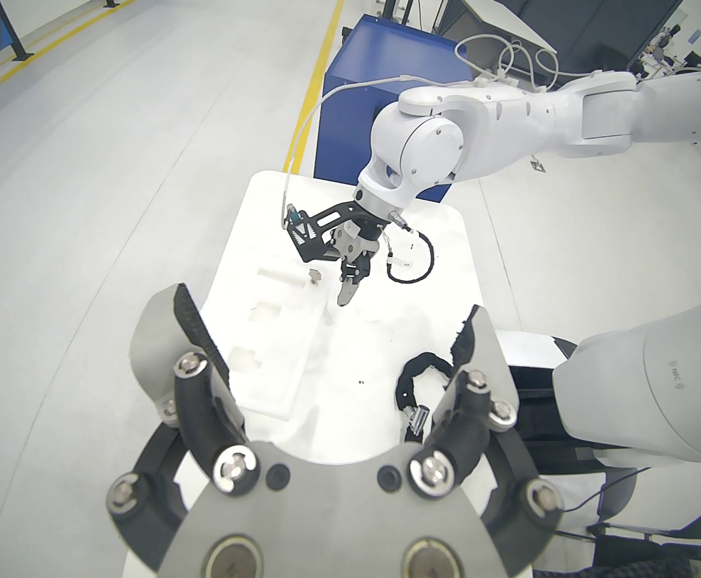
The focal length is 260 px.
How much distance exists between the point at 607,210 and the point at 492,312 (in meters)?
1.86

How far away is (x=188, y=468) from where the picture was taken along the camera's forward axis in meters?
0.36

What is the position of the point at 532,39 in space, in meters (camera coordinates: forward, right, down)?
(1.642, 1.381, -1.779)

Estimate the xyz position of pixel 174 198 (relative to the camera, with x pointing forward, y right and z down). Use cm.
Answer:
(136.4, -85.6, -50.4)

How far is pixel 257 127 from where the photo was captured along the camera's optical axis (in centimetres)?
177.5

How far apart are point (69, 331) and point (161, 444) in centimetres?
133.0

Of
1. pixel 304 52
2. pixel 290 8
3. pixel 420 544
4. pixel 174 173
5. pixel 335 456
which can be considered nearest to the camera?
pixel 420 544

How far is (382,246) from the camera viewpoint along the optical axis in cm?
64.5

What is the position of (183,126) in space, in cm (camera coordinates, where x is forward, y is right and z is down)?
(167.0, -100.7, -110.9)

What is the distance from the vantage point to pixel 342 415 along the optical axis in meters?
0.44

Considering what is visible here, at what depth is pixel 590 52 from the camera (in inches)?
112.64

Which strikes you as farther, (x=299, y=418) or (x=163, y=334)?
(x=299, y=418)

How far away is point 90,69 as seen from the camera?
1859 mm

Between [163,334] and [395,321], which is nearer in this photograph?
[163,334]

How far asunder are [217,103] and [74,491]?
2306mm

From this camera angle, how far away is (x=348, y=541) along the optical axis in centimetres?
4.9

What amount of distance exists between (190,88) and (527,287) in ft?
8.98

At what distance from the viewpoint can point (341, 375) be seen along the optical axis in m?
0.47

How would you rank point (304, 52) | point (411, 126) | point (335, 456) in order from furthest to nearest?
point (304, 52) → point (335, 456) → point (411, 126)

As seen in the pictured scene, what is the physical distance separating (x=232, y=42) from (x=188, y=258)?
254.3 centimetres

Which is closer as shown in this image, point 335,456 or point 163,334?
point 163,334

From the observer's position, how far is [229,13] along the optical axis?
269.8cm

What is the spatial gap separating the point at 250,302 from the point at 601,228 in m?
2.78
